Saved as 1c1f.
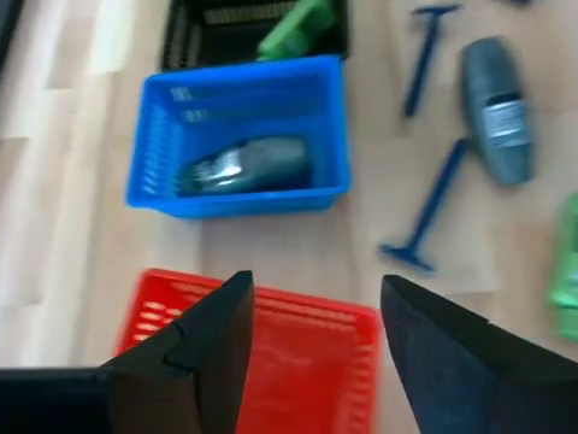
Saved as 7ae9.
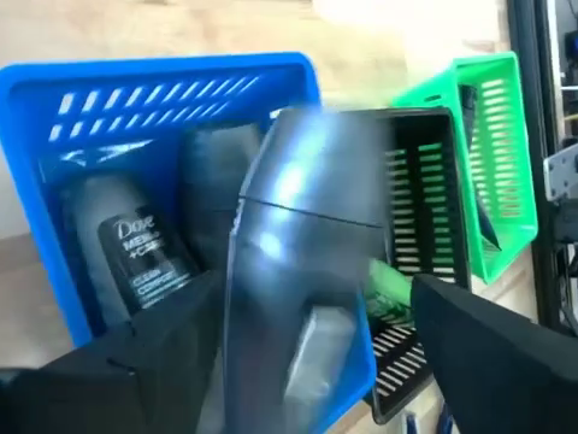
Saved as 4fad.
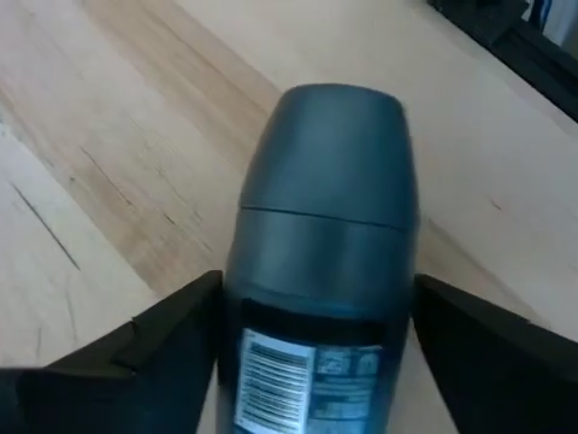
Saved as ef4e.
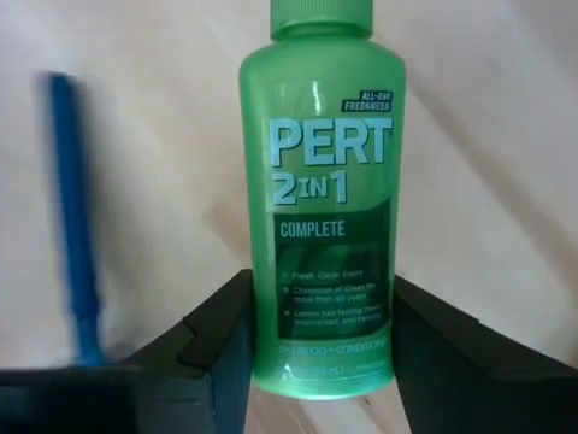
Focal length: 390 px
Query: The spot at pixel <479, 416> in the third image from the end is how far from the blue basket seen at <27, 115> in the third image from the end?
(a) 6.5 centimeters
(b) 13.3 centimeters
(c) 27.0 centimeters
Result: (b) 13.3 centimeters
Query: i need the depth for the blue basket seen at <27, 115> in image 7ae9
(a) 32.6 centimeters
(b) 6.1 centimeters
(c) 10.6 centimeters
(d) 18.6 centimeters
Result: (c) 10.6 centimeters
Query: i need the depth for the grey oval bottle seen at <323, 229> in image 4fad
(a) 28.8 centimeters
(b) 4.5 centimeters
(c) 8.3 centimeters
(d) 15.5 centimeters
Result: (c) 8.3 centimeters
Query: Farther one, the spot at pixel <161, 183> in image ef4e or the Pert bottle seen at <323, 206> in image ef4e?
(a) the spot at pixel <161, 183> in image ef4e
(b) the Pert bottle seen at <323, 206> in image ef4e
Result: (a) the spot at pixel <161, 183> in image ef4e
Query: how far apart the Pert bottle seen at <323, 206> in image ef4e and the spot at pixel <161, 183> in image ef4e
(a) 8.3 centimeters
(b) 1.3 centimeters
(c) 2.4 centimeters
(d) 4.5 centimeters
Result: (a) 8.3 centimeters
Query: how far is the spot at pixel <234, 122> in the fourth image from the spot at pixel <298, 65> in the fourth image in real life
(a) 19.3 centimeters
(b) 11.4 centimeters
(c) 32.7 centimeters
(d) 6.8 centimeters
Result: (d) 6.8 centimeters
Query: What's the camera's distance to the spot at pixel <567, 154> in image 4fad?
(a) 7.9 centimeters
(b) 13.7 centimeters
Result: (b) 13.7 centimeters
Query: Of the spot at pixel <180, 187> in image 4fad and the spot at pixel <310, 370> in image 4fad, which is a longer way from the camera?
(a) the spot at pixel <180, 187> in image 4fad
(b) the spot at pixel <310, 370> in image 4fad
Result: (a) the spot at pixel <180, 187> in image 4fad
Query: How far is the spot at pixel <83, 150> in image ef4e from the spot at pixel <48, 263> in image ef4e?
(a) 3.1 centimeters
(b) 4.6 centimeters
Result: (b) 4.6 centimeters
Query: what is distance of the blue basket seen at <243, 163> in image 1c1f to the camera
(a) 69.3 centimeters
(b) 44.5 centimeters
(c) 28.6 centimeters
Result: (c) 28.6 centimeters
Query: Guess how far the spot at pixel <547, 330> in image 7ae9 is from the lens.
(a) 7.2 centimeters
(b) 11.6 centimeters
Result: (a) 7.2 centimeters
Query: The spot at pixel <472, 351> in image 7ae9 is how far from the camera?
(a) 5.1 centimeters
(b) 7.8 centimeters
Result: (b) 7.8 centimeters
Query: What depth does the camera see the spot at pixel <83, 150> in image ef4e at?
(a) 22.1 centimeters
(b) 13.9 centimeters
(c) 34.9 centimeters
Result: (b) 13.9 centimeters
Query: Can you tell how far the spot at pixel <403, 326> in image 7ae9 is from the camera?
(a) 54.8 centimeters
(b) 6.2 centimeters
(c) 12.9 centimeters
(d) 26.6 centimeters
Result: (d) 26.6 centimeters
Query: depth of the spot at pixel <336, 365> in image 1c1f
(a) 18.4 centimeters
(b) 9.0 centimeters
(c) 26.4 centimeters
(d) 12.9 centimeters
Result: (c) 26.4 centimeters
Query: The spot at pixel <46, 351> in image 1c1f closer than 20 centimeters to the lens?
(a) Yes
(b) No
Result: (b) No
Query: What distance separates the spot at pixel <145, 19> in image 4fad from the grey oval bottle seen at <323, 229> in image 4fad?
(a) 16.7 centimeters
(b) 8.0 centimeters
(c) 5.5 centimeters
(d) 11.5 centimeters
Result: (d) 11.5 centimeters
